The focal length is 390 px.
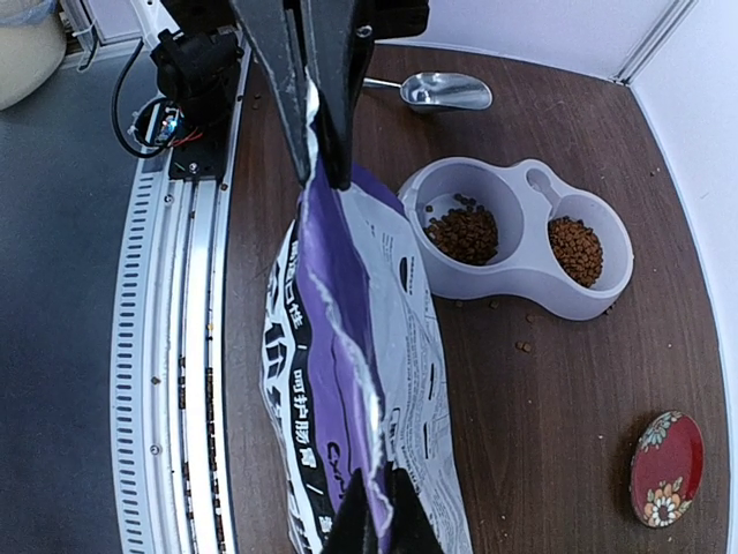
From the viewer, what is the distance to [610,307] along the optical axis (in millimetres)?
437

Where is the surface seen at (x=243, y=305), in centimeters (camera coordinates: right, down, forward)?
(-13.3, 3.1, 38.4)

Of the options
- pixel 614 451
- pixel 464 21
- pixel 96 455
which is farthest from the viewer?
pixel 464 21

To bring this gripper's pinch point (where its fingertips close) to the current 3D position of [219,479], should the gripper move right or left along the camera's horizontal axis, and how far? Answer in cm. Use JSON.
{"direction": "left", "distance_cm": 15.3}

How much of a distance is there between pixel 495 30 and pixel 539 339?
0.503 metres

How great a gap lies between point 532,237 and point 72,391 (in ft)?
1.731

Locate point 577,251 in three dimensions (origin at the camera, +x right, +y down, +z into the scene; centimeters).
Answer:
(24.3, -2.8, 42.7)

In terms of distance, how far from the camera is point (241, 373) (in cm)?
36.3

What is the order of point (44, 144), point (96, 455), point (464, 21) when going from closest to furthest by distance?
point (96, 455) < point (44, 144) < point (464, 21)

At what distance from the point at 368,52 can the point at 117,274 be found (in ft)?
1.252

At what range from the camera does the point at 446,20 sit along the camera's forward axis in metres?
0.527

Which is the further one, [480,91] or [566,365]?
[480,91]

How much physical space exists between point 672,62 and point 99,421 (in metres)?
1.027

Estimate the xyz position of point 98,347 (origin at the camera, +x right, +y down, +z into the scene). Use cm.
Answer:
(-29.7, 7.9, 34.3)

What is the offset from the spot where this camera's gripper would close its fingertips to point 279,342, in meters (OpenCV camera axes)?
(-0.041, -0.026, 0.067)

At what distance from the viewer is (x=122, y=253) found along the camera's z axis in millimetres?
379

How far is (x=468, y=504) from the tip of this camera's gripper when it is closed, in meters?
0.326

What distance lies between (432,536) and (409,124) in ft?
1.602

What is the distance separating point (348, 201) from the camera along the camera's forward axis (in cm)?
15.0

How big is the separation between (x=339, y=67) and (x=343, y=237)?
46mm

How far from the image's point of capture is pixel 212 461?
33.1 cm

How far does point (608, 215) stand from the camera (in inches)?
16.76

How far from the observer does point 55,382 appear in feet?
1.055

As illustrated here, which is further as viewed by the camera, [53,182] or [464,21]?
[464,21]

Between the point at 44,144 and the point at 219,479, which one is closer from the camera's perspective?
the point at 219,479

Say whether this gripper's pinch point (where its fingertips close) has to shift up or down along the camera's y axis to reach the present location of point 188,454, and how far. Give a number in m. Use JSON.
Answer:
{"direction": "down", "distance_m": 0.123}

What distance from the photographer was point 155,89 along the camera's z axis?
456mm
